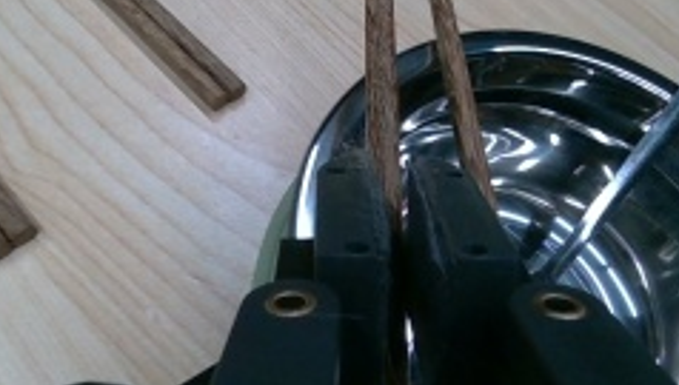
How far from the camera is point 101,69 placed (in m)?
0.201

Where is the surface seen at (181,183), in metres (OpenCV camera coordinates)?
(-0.048, -0.003, 0.187)

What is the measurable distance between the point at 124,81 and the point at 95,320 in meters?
0.080

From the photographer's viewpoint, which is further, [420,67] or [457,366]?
[420,67]

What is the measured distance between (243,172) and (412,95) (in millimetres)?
61

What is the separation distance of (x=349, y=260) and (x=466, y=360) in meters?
0.019

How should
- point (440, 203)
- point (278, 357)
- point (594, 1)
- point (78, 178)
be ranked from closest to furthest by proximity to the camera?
1. point (278, 357)
2. point (440, 203)
3. point (78, 178)
4. point (594, 1)

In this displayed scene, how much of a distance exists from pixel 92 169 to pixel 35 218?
21 millimetres

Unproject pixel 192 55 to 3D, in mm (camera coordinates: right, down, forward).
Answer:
(-49, -45, 205)

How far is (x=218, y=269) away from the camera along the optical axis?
177 millimetres

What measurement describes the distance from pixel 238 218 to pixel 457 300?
118 millimetres

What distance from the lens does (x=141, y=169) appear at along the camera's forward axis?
0.187 metres

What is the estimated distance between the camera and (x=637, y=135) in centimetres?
17.4

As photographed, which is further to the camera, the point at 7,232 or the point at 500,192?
the point at 500,192

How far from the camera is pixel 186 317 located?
0.169 metres

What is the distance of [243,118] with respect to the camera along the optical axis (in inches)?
7.97

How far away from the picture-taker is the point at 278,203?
0.189m

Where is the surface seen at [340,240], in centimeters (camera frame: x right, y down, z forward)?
(0.0, 0.6, 8.1)

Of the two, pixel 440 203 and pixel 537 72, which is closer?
pixel 440 203

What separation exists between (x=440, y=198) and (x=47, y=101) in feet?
0.489

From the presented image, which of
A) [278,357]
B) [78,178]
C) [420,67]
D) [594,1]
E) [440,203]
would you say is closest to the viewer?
[278,357]

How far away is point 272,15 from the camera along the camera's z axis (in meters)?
0.226

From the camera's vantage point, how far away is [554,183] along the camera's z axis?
18.4 centimetres
